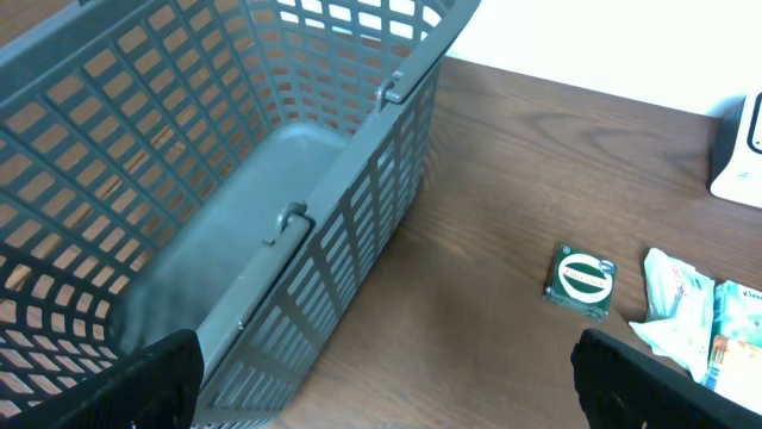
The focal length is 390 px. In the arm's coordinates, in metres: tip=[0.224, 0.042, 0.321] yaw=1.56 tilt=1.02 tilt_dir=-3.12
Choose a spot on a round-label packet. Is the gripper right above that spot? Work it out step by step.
Round-label packet: pixel (581, 283)
Spot straight below the gripper: below the image
Offset right in the image ≈ 0.202 m
Offset up in the image ≈ 0.139 m
Image right, in the arm's axes = (cos(yaw), sin(yaw)) = (cos(1.56), sin(1.56)) = (0.011, 1.000)
Image up, in the arm's axes = (-sin(yaw), cos(yaw)) = (-1.000, 0.011)
Move = offset right · image right + offset up · image up = 0.202 · (0.011, 1.000) + 0.139 · (-1.000, 0.011) = (-0.137, 0.204) m
Goal = tip + move = (0.224, 0.042) + (-0.137, 0.204) = (0.087, 0.246) m
Distance to move = √((-0.137)² + 0.204²) = 0.246 m
Lined up (within 0.02 m)? 0.246 ≥ 0.02, so no
